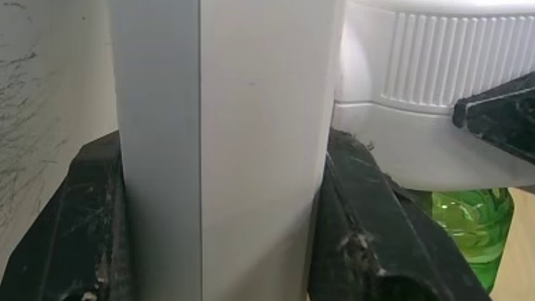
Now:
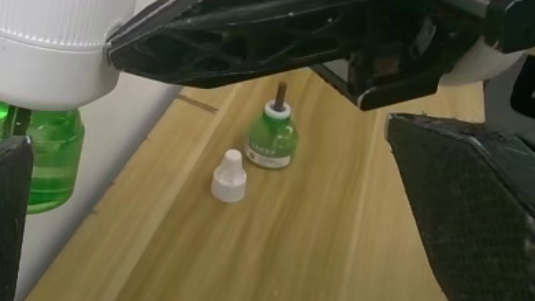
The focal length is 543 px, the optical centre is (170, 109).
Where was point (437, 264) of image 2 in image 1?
on the gripper
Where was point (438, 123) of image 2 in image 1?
on the gripper
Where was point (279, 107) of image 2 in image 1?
hidden
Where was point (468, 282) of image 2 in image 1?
on the gripper
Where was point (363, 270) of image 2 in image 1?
out of view
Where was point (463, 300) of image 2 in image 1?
on the gripper
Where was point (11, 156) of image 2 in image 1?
on the gripper
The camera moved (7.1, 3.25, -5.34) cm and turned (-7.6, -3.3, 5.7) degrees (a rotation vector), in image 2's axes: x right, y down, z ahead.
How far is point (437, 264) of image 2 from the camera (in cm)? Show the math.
Match in image 1: it moves with the camera, so can't triangulate
Estimated depth ≈ 8.8 cm
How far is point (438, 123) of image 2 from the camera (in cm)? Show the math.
Match in image 1: it moves with the camera, so can't triangulate
Estimated depth ≈ 9.0 cm
